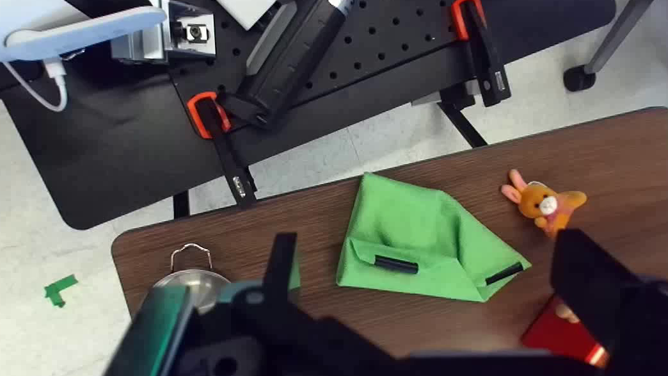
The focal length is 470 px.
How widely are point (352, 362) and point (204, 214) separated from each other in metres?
0.404

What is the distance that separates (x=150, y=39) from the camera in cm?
39.9

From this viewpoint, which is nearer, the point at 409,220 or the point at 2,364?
the point at 409,220

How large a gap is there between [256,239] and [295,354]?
394 millimetres

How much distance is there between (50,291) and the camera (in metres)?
1.121

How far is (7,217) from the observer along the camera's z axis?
42.78 inches

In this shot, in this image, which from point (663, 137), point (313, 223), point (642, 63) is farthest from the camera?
point (642, 63)

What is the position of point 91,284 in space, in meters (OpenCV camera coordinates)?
(-0.576, 0.231, 1.136)

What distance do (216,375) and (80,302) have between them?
1.198 metres

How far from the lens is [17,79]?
0.400m

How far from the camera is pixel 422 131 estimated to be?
3.974 feet

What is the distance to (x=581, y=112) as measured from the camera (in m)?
1.253

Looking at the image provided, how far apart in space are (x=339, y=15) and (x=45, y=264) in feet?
3.328

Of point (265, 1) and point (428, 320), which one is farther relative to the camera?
point (428, 320)

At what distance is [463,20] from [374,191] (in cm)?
19.6

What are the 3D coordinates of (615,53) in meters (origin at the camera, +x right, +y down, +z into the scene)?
(0.757, -0.362, 1.247)

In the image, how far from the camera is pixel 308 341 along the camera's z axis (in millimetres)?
89

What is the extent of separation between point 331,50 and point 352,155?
28.83 inches

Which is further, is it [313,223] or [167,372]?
[313,223]

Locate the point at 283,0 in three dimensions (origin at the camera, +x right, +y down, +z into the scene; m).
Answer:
(-0.047, -0.177, 0.449)

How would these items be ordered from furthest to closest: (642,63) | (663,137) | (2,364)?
1. (642,63)
2. (2,364)
3. (663,137)

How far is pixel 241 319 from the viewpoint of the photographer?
10.7 centimetres

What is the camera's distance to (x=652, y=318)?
0.097 m
